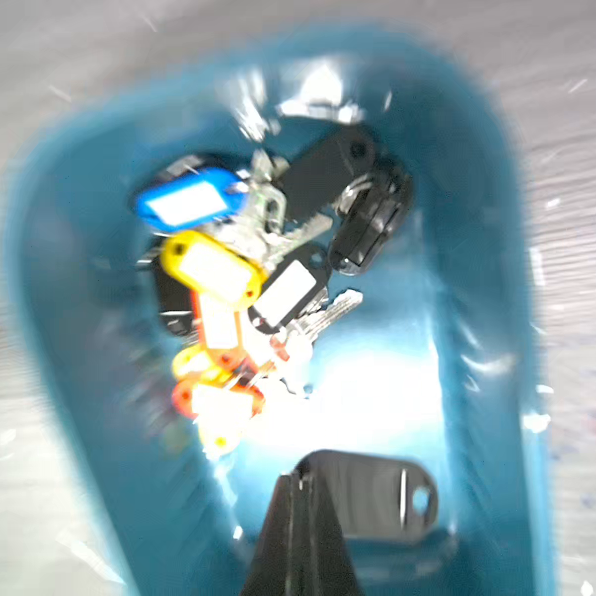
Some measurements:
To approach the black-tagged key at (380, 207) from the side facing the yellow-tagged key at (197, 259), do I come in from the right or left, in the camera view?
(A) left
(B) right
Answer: A
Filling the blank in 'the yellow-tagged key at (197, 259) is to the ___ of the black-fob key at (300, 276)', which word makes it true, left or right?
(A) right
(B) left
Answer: B
